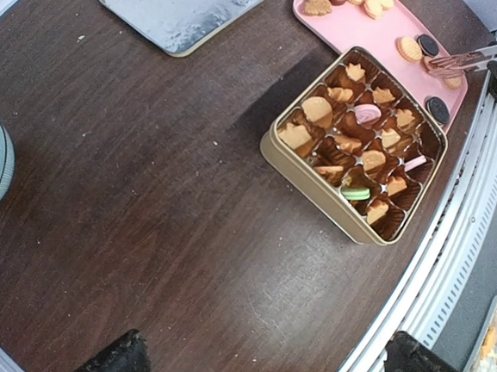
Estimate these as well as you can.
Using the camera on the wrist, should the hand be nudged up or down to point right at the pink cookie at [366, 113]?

up

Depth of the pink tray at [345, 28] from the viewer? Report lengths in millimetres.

373

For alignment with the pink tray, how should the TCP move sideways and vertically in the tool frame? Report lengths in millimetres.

right by 118; up by 170

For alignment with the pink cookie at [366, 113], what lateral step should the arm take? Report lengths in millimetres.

right by 115

